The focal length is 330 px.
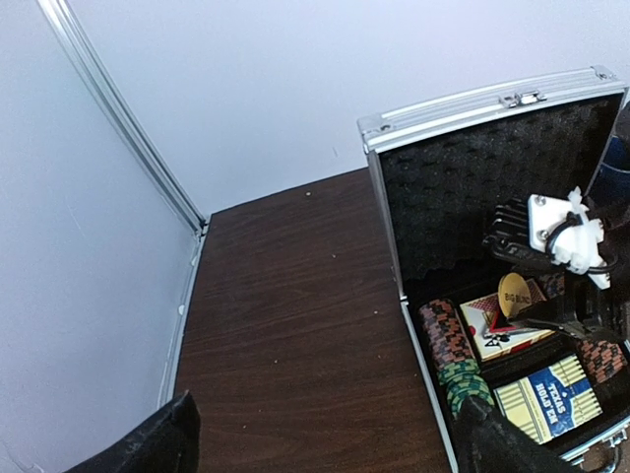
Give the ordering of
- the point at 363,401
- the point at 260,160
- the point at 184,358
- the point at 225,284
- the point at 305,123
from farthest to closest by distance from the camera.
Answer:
1. the point at 260,160
2. the point at 305,123
3. the point at 225,284
4. the point at 184,358
5. the point at 363,401

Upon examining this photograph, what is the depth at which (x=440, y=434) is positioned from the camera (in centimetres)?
26.4

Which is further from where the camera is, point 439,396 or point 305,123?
point 305,123

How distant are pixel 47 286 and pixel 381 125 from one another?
1.261 ft

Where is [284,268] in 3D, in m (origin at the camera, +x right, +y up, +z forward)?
(-0.055, -0.032, 0.470)

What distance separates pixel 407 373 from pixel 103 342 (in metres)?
0.373

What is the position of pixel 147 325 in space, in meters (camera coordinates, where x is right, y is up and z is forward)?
(-0.269, -0.121, 0.447)

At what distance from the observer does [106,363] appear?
34.7 centimetres

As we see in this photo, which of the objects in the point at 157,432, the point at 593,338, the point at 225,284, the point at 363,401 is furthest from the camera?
the point at 225,284

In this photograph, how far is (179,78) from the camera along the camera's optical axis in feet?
1.474

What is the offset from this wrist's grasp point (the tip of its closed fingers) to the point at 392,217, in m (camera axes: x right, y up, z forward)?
(0.050, 0.075, 0.151)

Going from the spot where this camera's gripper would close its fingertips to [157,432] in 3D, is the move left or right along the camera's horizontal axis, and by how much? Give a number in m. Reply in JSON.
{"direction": "left", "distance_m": 0.044}

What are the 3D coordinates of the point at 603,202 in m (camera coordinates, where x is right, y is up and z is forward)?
(0.372, 0.058, 0.330)

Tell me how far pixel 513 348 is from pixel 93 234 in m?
0.527

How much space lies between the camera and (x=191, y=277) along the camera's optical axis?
525 millimetres

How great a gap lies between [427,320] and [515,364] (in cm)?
10.2

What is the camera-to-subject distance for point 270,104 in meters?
0.495

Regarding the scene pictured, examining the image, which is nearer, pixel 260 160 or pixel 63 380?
pixel 63 380

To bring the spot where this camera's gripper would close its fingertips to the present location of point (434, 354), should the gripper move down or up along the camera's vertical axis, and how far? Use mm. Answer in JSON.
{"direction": "down", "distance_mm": 47}

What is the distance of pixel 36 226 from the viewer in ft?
0.940

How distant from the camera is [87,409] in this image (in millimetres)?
289

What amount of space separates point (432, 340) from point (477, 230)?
0.366ft

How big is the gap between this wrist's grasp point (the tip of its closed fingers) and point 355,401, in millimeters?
246

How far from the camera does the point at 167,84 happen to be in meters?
0.453

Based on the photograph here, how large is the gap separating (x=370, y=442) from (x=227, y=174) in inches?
19.52

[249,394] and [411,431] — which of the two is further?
[249,394]

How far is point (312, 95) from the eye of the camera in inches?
19.17
